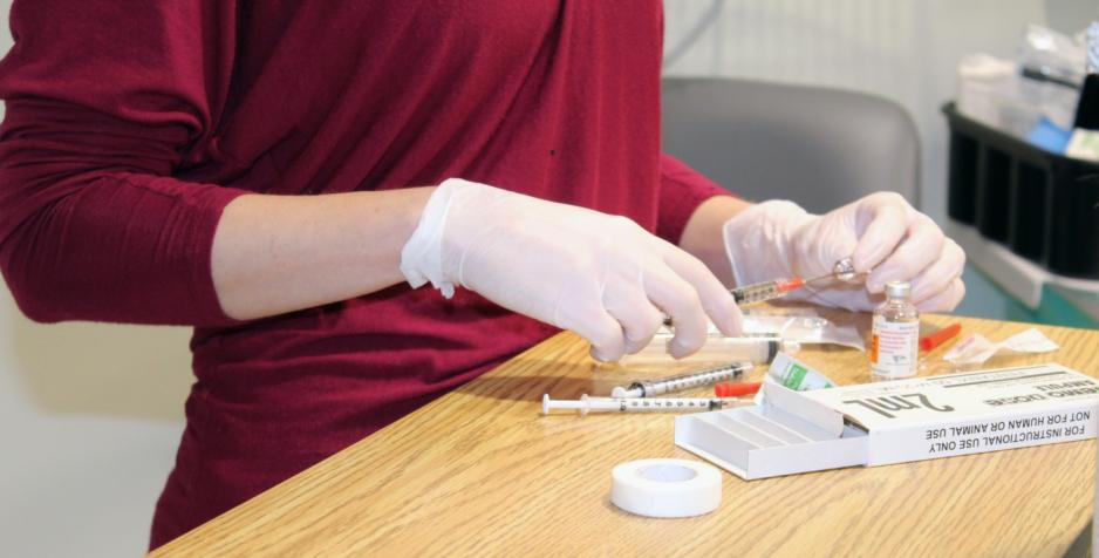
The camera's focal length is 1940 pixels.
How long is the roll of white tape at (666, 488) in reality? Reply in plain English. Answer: Lengthwise, the roll of white tape at (666, 488) comes in at around 49 millimetres.
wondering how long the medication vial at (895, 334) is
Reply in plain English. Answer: The longest measurement of the medication vial at (895, 334) is around 52 millimetres.
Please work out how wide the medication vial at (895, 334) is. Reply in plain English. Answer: The breadth of the medication vial at (895, 334) is about 25 millimetres.
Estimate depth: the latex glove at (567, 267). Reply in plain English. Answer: The camera sees the latex glove at (567, 267) at a depth of 994 millimetres.
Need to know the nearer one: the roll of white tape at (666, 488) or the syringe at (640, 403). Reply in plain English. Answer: Of the roll of white tape at (666, 488) and the syringe at (640, 403), nearest the camera position is the roll of white tape.
